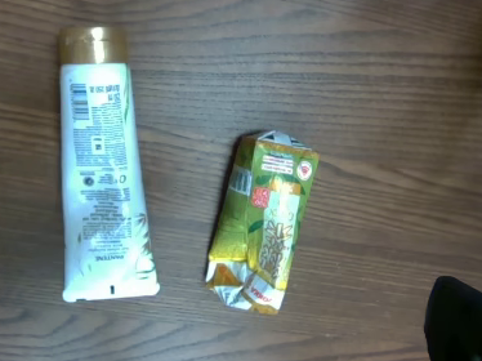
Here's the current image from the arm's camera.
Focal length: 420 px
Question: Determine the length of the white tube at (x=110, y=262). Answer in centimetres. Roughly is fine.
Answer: 21 cm

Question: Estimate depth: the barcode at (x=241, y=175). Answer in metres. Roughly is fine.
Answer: 0.33 m

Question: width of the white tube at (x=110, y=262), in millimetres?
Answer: 56 mm

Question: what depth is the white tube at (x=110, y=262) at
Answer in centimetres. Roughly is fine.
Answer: 32 cm

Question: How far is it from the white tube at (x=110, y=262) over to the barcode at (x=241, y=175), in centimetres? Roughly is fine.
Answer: 12 cm

